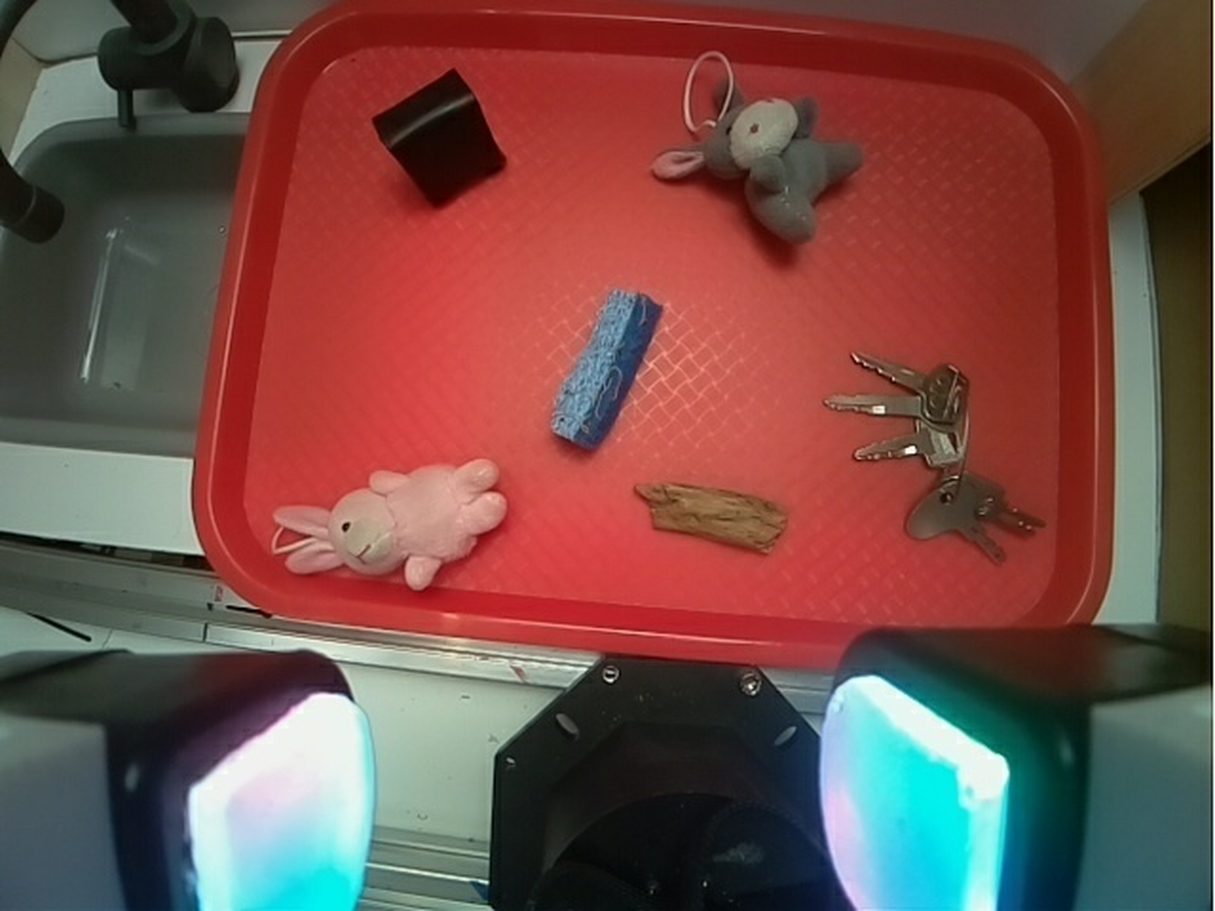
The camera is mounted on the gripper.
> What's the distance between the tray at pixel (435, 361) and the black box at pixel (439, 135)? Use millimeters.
about 97 mm
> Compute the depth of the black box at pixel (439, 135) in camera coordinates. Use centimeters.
about 26.1 cm
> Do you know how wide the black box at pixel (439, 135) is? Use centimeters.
about 4.2 cm
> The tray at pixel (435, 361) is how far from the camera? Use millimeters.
about 292 mm
